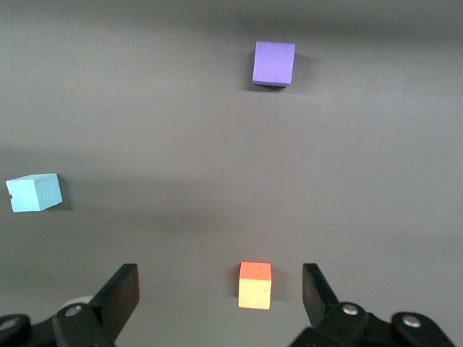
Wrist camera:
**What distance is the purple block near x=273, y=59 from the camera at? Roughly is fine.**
0.44 m

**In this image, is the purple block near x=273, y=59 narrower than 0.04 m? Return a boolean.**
false

